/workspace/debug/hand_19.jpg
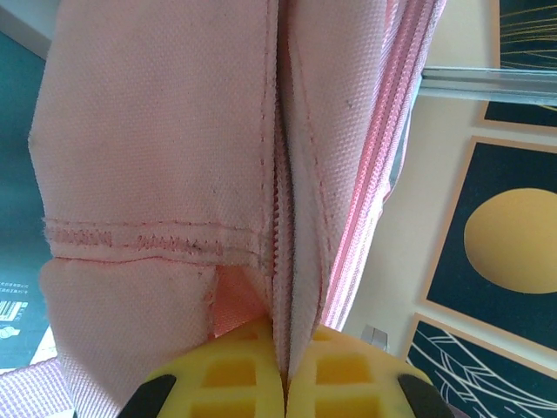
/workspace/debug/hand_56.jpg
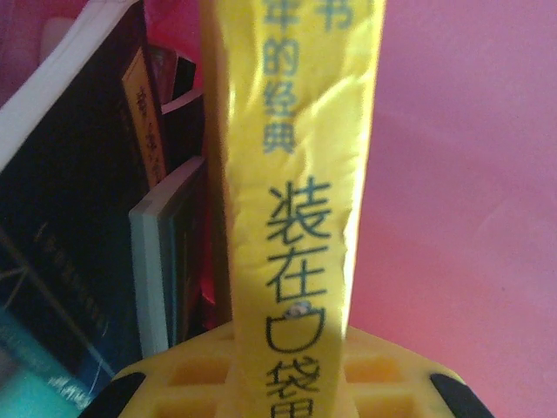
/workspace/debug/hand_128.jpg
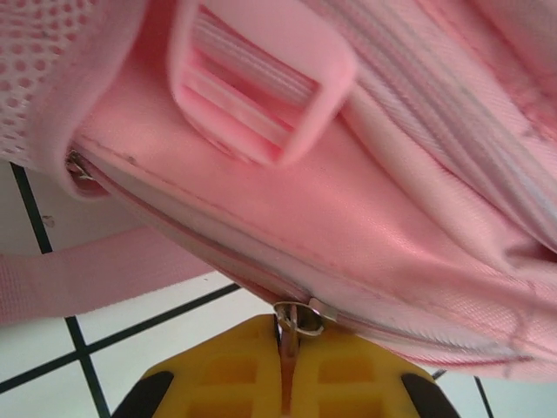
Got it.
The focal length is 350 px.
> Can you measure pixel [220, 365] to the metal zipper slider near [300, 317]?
about 2 centimeters
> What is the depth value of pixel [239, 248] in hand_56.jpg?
about 5 centimeters
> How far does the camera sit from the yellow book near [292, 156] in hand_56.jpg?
about 5 centimeters
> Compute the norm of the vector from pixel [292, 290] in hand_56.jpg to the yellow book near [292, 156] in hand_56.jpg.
about 2 centimeters
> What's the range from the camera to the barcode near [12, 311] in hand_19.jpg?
about 17 centimeters
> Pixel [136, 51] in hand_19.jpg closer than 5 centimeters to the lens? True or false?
false
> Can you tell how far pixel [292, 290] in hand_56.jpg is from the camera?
about 5 centimeters
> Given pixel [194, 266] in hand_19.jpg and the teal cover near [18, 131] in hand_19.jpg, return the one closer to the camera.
pixel [194, 266] in hand_19.jpg
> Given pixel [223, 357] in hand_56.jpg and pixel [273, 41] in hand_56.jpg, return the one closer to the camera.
pixel [273, 41] in hand_56.jpg
